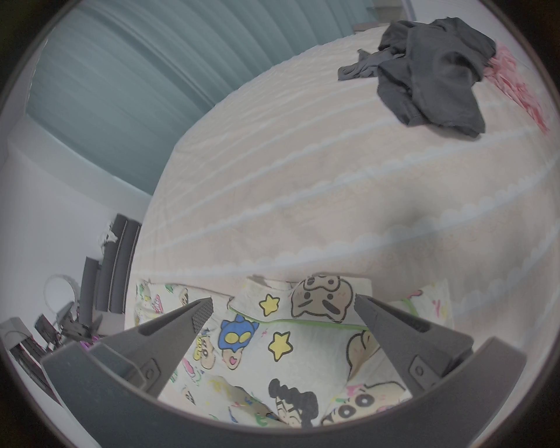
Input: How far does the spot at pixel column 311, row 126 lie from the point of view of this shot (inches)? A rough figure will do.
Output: 9
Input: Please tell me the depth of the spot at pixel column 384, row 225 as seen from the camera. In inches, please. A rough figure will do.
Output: 5
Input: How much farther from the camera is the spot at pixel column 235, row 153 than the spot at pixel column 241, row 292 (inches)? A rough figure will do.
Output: 6
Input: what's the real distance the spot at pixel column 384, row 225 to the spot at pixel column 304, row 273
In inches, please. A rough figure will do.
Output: 4
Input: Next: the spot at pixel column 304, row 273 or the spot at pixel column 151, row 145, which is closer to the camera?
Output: spot at pixel column 304, row 273
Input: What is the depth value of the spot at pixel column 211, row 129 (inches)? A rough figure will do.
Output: 21
